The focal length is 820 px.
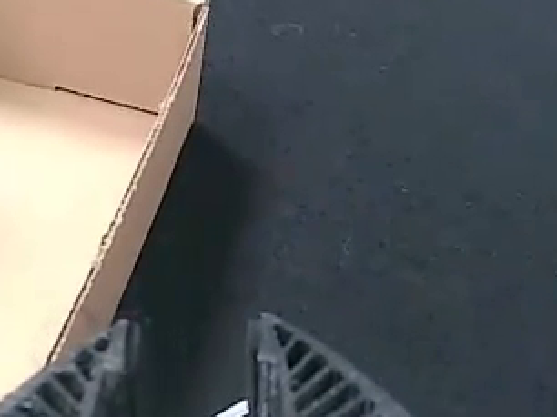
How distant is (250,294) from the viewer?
29.6cm

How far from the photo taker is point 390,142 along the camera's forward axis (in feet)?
1.173

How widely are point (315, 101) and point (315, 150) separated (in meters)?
0.031

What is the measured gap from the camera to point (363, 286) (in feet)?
1.002

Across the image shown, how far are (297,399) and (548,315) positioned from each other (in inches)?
8.77

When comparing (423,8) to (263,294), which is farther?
(423,8)

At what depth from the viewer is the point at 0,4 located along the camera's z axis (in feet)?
1.044

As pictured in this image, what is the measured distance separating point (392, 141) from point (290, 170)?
5.0cm

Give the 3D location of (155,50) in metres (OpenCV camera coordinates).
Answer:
(-0.048, -0.062, 0.320)

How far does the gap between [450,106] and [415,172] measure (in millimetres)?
48

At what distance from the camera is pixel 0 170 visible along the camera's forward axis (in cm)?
31.0

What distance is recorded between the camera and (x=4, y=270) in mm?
282

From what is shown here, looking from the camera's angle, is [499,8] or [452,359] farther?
[499,8]

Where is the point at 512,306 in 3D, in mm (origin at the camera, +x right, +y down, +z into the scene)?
(85, 36, 311)

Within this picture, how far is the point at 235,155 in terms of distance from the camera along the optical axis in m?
0.339

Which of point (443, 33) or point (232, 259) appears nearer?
point (232, 259)

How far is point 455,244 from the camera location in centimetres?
32.6

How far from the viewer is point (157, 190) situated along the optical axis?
30.1cm

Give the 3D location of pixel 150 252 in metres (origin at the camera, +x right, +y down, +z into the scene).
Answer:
(-0.047, 0.016, 0.301)

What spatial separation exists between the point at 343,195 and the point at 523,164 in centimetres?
8.4

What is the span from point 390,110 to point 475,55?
6.4cm
